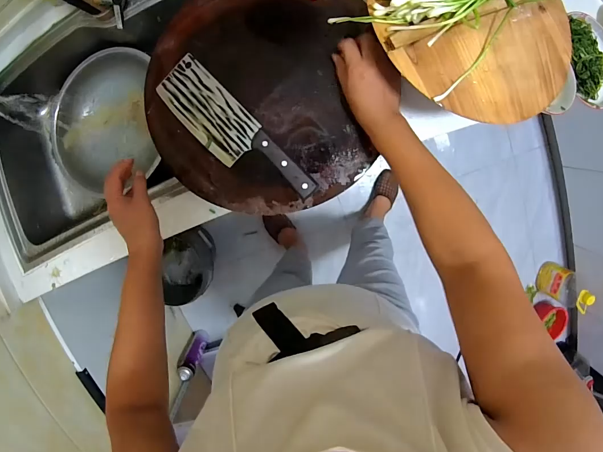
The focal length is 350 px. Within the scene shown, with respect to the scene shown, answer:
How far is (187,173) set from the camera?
0.501 meters

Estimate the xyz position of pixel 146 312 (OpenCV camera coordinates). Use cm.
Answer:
(-19.5, 10.7, 39.8)

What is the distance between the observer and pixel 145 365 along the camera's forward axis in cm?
36.0

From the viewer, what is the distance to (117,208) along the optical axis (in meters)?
0.420

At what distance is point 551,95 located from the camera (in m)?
0.359

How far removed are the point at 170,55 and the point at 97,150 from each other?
31.6cm

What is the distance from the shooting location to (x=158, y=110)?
484 mm

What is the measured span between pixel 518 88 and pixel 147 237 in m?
0.515

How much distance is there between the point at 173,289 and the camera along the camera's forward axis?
126.2cm

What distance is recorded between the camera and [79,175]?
67.7cm

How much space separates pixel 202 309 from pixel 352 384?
1202 millimetres

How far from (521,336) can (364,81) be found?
0.343 metres

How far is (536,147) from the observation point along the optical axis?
126.4 centimetres

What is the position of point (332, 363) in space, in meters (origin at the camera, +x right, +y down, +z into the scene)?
(0.028, 0.131, 0.314)

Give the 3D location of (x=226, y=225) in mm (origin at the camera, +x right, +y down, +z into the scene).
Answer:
(-285, 0, 1310)

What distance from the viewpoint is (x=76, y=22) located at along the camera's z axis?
484mm
